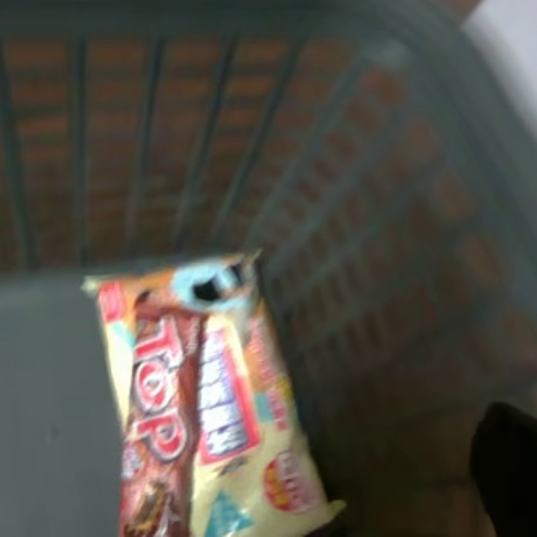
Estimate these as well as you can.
In the wrist-mounted camera's picture, how far above or below the tool's aim does the snack bag at pixel (258, 495) appear?
a. up 0.21 metres
b. down 0.21 metres
b
Is the tool tip left of the snack bag at pixel (258, 495)?
a. No
b. Yes
b
Moving forward 0.062 metres along where it's aimed, does the hand stay short of the snack bag at pixel (258, 495)?
a. Yes
b. No
a
